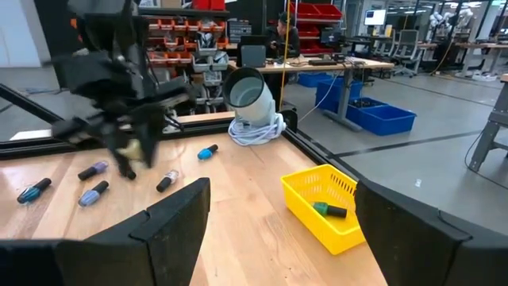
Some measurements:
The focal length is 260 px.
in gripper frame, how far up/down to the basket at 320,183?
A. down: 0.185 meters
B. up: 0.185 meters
A

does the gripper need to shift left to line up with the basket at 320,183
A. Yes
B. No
B

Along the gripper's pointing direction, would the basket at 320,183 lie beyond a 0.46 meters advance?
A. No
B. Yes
A

